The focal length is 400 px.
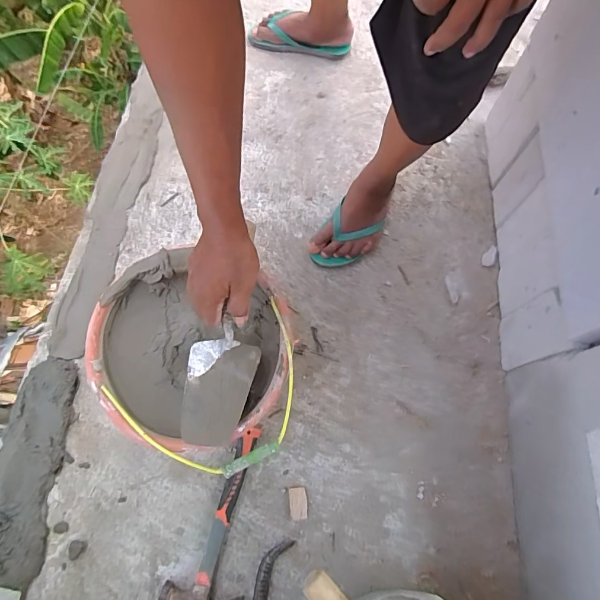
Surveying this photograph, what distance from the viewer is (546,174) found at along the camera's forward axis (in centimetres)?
64.5

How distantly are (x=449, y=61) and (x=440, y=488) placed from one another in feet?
2.037

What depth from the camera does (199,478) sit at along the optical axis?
0.670 m

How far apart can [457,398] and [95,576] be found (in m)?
0.661

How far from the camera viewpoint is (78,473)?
26.29 inches

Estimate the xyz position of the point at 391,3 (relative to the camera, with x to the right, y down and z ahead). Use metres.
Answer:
(0.119, -0.385, 0.514)

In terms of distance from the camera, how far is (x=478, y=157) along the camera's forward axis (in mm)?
897

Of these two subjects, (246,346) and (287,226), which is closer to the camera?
(246,346)

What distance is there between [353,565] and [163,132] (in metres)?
0.946

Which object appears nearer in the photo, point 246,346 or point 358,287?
point 246,346

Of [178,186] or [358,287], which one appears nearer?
[358,287]

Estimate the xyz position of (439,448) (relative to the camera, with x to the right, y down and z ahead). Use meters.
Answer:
(0.240, 0.255, 0.681)

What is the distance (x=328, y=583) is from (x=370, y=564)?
20.8 centimetres

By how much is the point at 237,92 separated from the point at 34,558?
2.425 ft

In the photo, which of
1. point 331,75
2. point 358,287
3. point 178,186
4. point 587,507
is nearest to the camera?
point 587,507

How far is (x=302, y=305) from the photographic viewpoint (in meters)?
0.773

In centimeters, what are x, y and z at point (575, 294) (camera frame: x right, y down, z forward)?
(37.9, -0.7, 54.6)

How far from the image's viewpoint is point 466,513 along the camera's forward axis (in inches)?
25.39

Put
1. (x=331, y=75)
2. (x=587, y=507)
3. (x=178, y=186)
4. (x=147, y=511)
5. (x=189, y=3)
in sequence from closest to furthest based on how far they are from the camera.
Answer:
(x=189, y=3) < (x=587, y=507) < (x=147, y=511) < (x=178, y=186) < (x=331, y=75)

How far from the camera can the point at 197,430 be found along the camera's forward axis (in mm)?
478

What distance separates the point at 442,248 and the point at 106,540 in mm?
803

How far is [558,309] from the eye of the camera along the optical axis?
1.909ft

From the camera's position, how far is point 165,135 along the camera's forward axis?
3.007 ft
